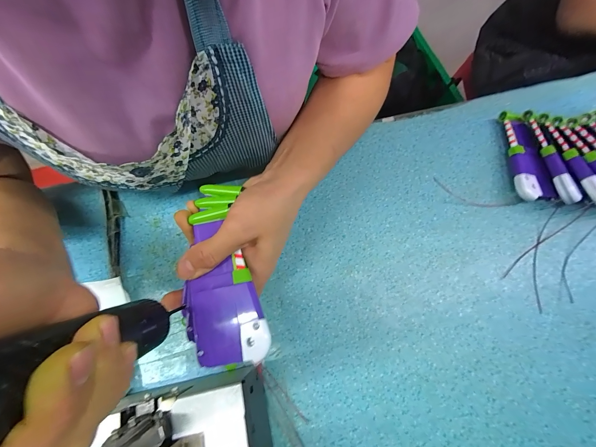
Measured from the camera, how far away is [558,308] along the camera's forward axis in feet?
0.909

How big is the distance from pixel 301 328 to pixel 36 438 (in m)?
0.207

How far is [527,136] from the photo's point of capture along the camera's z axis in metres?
0.317

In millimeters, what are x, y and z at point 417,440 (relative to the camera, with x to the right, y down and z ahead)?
(107, 196, 239)

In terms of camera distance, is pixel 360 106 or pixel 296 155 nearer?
pixel 296 155

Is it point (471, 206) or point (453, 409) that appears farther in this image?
point (471, 206)

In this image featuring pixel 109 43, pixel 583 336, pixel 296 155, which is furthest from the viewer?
pixel 583 336

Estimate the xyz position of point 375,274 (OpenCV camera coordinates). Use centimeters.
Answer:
(8.3, 5.5, 28.6)

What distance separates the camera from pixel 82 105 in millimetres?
174

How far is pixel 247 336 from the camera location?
18.8cm

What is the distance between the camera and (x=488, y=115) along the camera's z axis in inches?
13.66

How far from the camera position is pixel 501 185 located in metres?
0.319

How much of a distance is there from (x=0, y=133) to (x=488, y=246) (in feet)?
1.460

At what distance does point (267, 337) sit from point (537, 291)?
0.294 meters

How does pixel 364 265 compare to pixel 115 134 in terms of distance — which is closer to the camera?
pixel 115 134

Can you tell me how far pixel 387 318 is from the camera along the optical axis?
272mm

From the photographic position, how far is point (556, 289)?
285 mm

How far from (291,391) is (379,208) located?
212 millimetres

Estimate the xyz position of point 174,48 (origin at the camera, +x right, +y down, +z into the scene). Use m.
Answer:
(-0.078, -0.110, 0.167)

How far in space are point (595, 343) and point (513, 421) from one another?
0.394 feet

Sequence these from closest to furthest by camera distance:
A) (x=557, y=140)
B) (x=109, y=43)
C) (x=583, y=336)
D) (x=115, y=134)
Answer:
(x=109, y=43) → (x=115, y=134) → (x=583, y=336) → (x=557, y=140)

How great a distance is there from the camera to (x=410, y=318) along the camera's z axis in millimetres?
272

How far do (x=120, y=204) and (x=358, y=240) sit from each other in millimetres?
279
